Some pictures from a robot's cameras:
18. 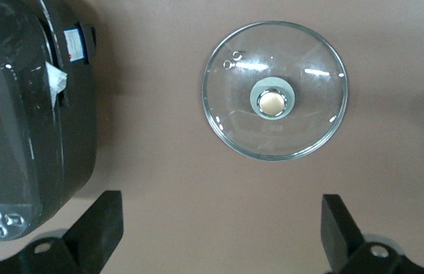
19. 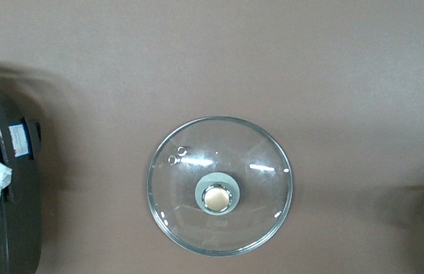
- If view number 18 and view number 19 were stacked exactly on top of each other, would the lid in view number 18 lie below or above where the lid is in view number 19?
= above
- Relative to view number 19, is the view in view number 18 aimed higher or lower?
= lower
